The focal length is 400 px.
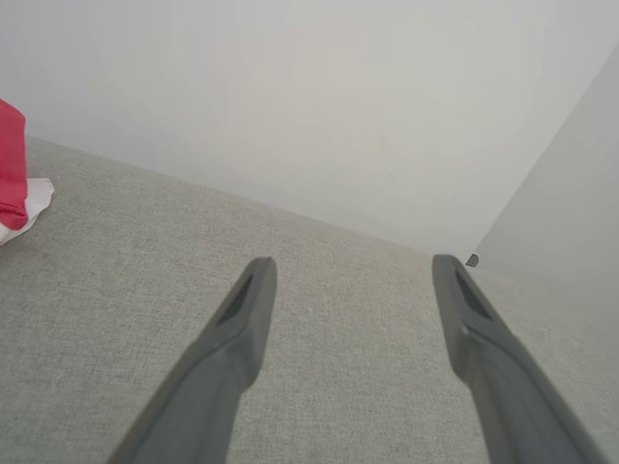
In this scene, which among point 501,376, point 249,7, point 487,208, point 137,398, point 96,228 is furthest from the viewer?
point 487,208

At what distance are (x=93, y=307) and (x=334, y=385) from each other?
0.510 ft

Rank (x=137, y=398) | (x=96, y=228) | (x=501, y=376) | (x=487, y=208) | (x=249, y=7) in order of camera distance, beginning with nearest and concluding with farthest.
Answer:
(x=501, y=376)
(x=137, y=398)
(x=96, y=228)
(x=249, y=7)
(x=487, y=208)

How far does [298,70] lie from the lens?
535mm

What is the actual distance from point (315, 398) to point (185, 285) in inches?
4.71

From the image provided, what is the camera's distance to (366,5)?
1.601 ft

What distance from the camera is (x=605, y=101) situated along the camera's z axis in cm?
62.4

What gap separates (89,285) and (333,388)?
169mm

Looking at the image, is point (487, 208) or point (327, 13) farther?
point (487, 208)

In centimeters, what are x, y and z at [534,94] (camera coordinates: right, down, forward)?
(35.6, -21.7, 56.6)

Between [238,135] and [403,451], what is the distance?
0.472 m

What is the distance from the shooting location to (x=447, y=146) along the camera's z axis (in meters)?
0.615

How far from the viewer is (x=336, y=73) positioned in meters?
0.539

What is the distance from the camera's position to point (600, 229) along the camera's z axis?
0.802 metres

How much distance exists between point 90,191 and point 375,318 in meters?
0.262

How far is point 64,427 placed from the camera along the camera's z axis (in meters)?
0.204

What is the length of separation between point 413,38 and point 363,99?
109 mm

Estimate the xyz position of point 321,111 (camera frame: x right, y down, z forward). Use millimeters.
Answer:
(19, -178, 570)

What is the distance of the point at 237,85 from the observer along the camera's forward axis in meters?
0.545

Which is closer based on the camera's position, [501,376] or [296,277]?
[501,376]

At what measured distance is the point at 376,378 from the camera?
0.271 metres

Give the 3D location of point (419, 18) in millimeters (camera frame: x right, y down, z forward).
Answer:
(149, -290, 498)
